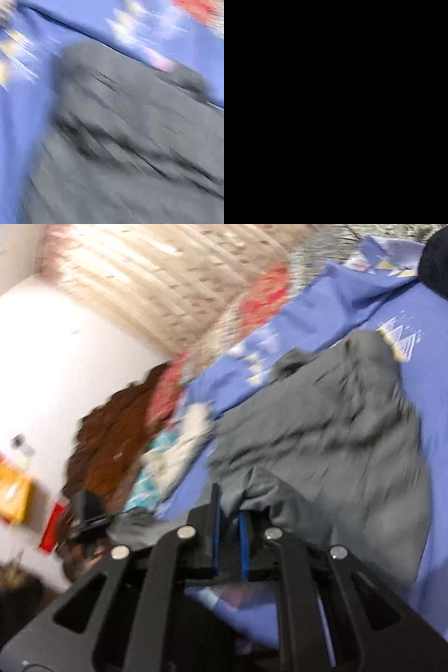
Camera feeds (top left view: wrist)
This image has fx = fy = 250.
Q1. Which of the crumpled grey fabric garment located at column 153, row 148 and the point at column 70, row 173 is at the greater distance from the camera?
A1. I'd go with the crumpled grey fabric garment located at column 153, row 148.

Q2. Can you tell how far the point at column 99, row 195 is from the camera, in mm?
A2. I'd say 268 mm.

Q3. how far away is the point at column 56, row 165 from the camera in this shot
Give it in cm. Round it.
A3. The depth is 27 cm.

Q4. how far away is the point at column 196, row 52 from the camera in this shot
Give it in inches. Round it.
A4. Somewhere near 24 in.

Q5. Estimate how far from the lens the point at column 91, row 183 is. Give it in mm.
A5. I'd estimate 272 mm.

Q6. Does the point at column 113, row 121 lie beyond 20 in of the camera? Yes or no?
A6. No.

